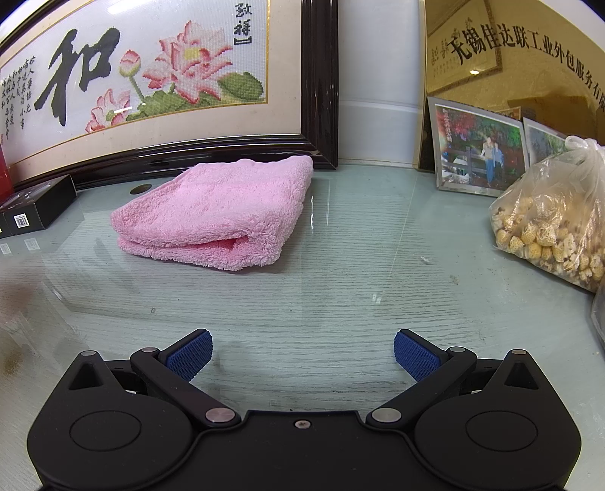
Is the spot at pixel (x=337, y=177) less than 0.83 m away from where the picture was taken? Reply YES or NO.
YES
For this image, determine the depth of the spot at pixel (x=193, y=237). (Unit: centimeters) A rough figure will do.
I'd say 20 cm.
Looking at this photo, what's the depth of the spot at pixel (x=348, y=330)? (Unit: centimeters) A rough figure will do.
Roughly 17 cm from the viewpoint.
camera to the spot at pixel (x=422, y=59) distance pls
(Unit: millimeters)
It's roughly 312 mm from the lens.
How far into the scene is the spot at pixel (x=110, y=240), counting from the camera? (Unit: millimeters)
The depth is 249 mm.
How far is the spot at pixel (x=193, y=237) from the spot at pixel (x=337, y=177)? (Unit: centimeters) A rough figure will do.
Somewhere around 23 cm.
